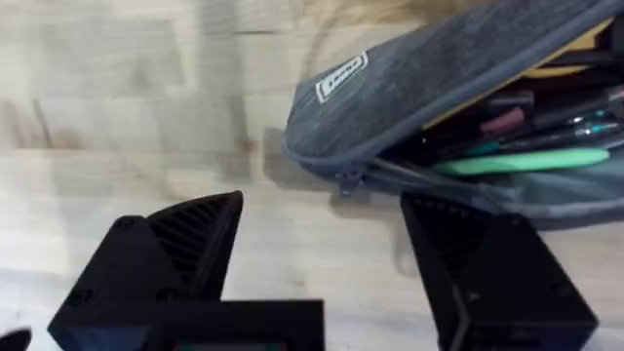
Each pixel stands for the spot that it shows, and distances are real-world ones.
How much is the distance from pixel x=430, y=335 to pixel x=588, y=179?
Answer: 0.185m
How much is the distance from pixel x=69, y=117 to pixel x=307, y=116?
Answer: 0.235m
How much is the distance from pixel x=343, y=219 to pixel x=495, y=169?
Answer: 0.121m
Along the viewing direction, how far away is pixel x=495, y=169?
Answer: 0.219m
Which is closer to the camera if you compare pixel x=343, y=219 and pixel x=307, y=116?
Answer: pixel x=307, y=116
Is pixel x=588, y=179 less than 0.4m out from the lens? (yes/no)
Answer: yes
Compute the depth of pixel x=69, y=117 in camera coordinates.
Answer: 0.316m
